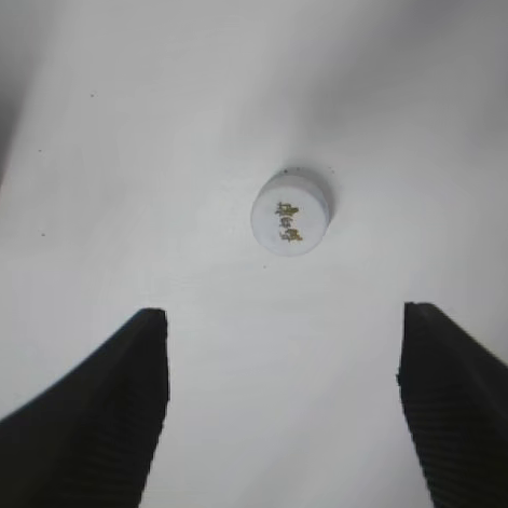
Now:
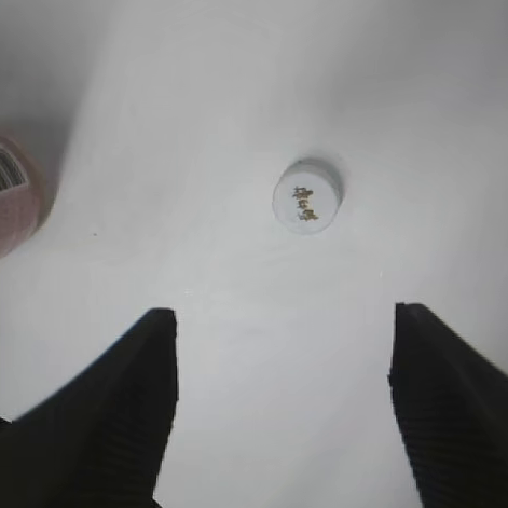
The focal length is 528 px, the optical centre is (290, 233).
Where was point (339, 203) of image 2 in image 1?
[328, 222]
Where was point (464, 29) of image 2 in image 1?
[490, 33]
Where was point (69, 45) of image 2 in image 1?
[18, 13]
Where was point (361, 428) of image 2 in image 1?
[334, 465]
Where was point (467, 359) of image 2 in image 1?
on the gripper
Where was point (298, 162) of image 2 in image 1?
[283, 171]
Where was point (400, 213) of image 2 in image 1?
[397, 238]
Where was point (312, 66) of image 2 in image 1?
[307, 61]
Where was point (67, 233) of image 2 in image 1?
[12, 231]
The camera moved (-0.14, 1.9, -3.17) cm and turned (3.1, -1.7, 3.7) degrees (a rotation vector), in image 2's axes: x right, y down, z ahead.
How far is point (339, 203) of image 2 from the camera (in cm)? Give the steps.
Match in image 1: (328, 222)
Lens distortion: small
With the camera's turn undone = (328, 222) rotated by (-3.1, 1.7, -3.7) degrees = (344, 248)
Parallax in y = 248 - 203 = 45 px
Pixels from centre = 248 - 233 = 15 px
Depth = (focal length * move down - pixels from centre * move ahead) / parallax = (528 * 1.9 - 15 * (-3.17)) / 45 = (1003.2 - (-47.55)) / 45 = 1050.75 / 45 = 23.4 cm
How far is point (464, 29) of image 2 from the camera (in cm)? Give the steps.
Match in image 1: (490, 33)
Lens distortion: small
With the camera's turn undone = (490, 33) rotated by (-3.1, 1.7, -3.7) degrees = (492, 50)
Parallax in x = 492 - 464 = 28 px
Pixels from centre = 492 - 290 = 202 px
Depth = (focal length * move right - pixels from centre * move ahead) / parallax = (528 * (-0.14) - 202 * (-3.17)) / 28 = (-73.92 - (-640.34)) / 28 = 566.42 / 28 = 20.2 cm
